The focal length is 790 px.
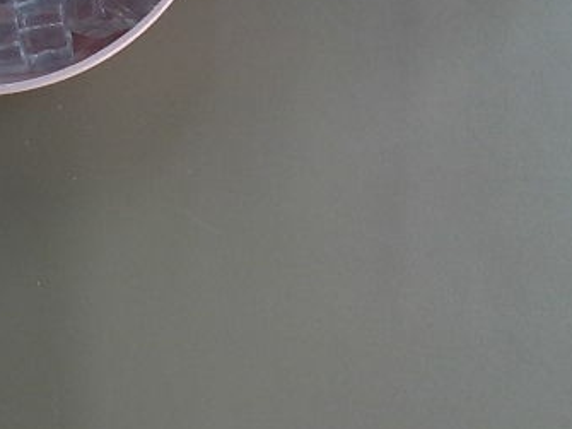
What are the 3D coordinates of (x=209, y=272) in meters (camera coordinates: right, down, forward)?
(-0.039, 0.029, 0.396)

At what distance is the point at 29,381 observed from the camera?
38.8cm

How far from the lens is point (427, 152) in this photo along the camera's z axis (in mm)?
407

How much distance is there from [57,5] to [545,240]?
0.877 feet

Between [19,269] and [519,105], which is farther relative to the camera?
[519,105]

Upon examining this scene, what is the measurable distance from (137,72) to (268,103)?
2.67 inches

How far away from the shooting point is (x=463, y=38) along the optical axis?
0.407 metres

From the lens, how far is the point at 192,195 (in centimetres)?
39.4

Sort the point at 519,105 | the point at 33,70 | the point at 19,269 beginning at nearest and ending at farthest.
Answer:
the point at 33,70
the point at 19,269
the point at 519,105

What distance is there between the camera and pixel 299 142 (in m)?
0.399

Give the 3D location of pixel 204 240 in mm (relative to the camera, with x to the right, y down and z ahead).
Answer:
(-41, 13, 395)

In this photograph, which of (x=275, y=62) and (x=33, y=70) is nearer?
(x=33, y=70)

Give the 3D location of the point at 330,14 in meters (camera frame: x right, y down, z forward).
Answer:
(0.023, -0.102, 0.399)

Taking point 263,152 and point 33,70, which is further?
point 263,152

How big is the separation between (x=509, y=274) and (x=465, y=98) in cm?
9.3

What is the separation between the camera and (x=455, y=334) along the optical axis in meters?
0.412

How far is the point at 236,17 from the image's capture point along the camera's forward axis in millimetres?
393

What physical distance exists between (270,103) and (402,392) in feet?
0.529

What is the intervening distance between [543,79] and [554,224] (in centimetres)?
7.5

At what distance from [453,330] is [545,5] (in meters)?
0.174

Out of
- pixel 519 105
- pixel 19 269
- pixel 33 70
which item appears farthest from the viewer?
pixel 519 105

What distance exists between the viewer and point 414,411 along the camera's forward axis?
41.1 cm

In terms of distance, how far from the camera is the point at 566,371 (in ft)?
1.378
